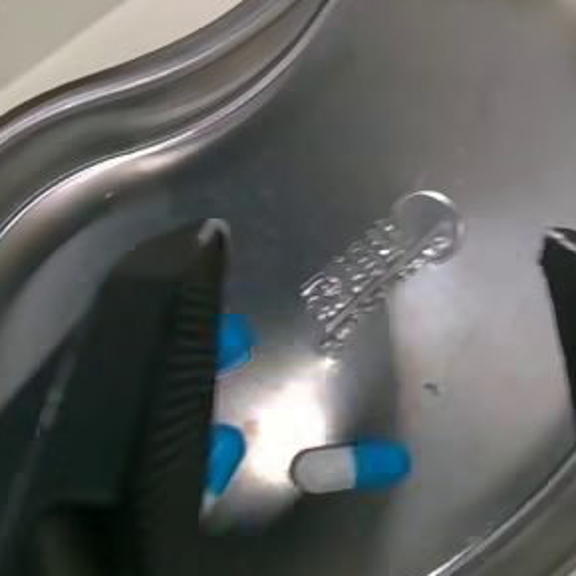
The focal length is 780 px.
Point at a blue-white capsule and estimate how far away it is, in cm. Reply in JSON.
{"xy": [368, 465], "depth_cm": 14.4}
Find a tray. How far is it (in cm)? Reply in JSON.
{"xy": [487, 62], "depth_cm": 17.3}
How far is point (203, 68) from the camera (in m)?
0.15
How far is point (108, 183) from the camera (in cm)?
14.9
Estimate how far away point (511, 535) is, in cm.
14.0
